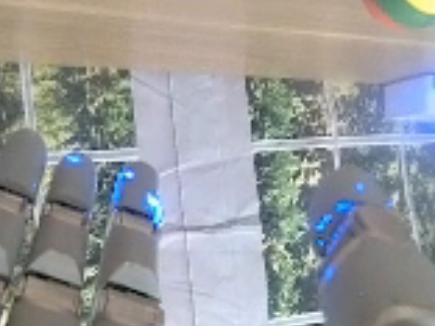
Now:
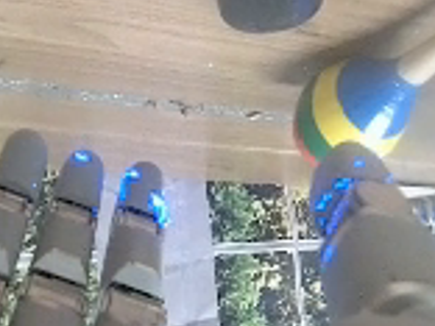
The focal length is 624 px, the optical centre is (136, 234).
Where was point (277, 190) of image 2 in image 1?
[317, 87]
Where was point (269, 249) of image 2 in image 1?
[309, 146]
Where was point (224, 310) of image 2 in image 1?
[264, 207]
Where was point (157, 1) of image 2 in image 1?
out of view
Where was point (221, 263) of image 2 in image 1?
[261, 160]
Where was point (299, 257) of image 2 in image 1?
[339, 154]
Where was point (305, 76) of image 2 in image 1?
out of view
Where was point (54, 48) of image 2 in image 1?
out of view
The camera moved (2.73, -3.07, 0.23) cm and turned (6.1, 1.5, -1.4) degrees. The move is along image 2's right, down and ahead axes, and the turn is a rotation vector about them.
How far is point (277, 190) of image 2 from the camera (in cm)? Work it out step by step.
Match in image 1: (317, 87)
Lens distortion: small, but non-square pixels can throw off triangulation
Estimated depth ≈ 78.2 cm
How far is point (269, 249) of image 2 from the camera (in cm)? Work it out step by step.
Match in image 1: (309, 146)
Lens distortion: small, but non-square pixels can throw off triangulation
Estimated depth ≈ 76.4 cm
